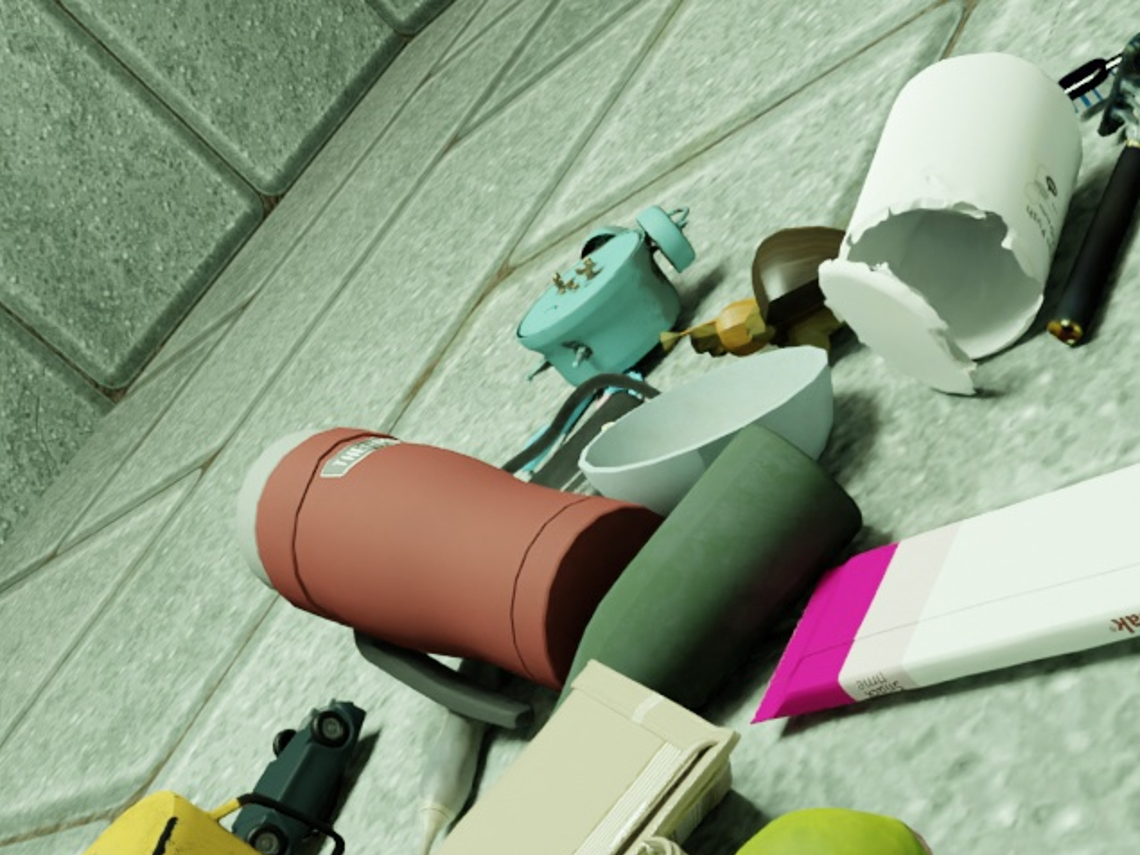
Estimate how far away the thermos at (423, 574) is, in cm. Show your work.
Opposite edges: (240, 495), (601, 601)
Physical size across the view ≈ 15.5 cm
Size in pixels = √((601 - 240)² + (601 - 495)²) = 376 px
Focal length ≈ 1650 px
Depth = focal length × physical size / size in pixels = 1650 × 15.5 / 376 = 68.0 cm
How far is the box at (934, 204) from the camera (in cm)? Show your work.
Opposite edges: (1034, 64), (897, 371)
Physical size across the view ≈ 12.4 cm
Size in pixels = √((1034 - 897)² + (371 - 64)²) = 336 px
Depth = focal length × physical size / size in pixels = 1650 × 12.4 / 336 = 60.9 cm
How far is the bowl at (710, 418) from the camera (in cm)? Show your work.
Opposite edges: (584, 477), (832, 386)
Physical size across the view ≈ 10.5 cm
Size in pixels = √((832 - 584)² + (477 - 386)²) = 264 px
Depth = focal length × physical size / size in pixels = 1650 × 10.5 / 264 = 65.6 cm
